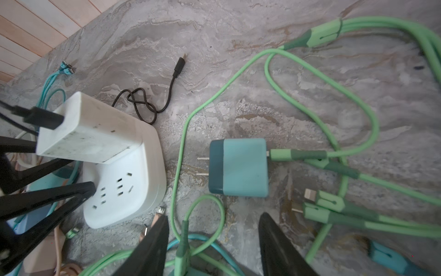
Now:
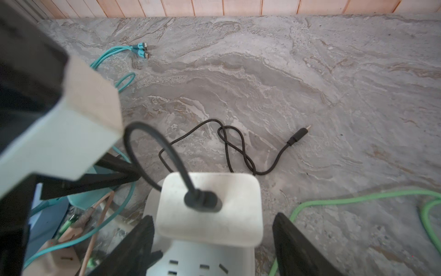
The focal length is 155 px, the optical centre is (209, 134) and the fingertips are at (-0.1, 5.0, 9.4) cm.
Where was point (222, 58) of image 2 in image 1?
[123, 38]
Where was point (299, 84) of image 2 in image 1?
[178, 24]
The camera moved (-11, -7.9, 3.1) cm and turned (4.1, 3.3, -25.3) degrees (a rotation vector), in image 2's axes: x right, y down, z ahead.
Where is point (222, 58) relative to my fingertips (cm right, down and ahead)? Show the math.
Same point in image 1: (123, 38)
Lens distortion: small
With the camera's turn undone = (123, 38) rotated by (-4.1, -3.3, 25.3) degrees = (162, 22)
Parallax in x = 162 - 222 = -60 px
Pixels from centre = 162 - 209 = -47 px
Depth = (focal length × move right - pixels from centre × move ahead) / parallax = (155 × (-11) - (-47) × 3.1) / (-60) = (-1705 - (-145.7)) / (-60) = -1559.3 / (-60) = 26.0 cm
Right of the camera ≈ 2.2 cm
Down from the camera ≈ -12.1 cm
From the fingertips = (right, down, depth) - fingertips = (2.2, -12.1, 26.0) - (-0.1, 5.0, 9.4) = (2.3, -17.1, 16.6) cm
Between the fingers? no
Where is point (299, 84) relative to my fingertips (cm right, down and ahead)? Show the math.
Same point in image 1: (178, 24)
Lens distortion: small
With the camera's turn undone = (178, 24) rotated by (-4.1, -3.3, 25.3) degrees = (216, 35)
Parallax in x = 216 - 299 = -83 px
Pixels from centre = 216 - 209 = 7 px
Depth = (focal length × move right - pixels from centre × move ahead) / parallax = (155 × (-11) - 7 × 3.1) / (-83) = (-1705 - 21.7) / (-83) = -1726.7 / (-83) = 20.8 cm
Right of the camera ≈ 12.2 cm
Down from the camera ≈ -6.3 cm
From the fingertips = (right, down, depth) - fingertips = (12.2, -6.3, 20.8) - (-0.1, 5.0, 9.4) = (12.3, -11.3, 11.4) cm
Between the fingers? no
